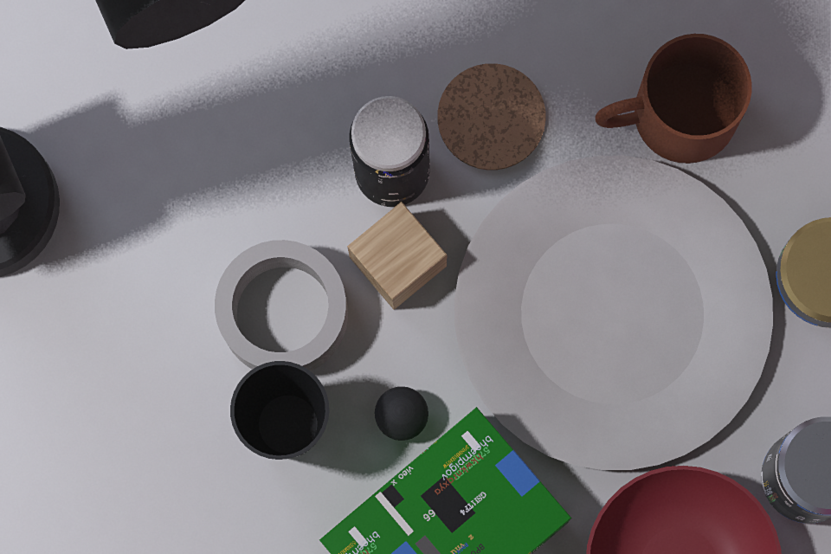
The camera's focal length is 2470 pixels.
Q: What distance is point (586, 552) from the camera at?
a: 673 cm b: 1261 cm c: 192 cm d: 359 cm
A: c: 192 cm
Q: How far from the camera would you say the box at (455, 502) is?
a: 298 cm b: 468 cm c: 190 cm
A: c: 190 cm
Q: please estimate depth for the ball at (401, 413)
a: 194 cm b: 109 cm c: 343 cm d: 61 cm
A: a: 194 cm
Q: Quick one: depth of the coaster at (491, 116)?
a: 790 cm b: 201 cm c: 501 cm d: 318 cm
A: b: 201 cm
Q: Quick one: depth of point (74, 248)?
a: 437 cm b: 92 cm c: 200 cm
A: c: 200 cm
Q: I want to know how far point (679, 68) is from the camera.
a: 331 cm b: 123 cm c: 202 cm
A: c: 202 cm
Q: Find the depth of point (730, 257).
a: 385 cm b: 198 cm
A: b: 198 cm
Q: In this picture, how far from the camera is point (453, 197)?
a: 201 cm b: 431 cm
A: a: 201 cm
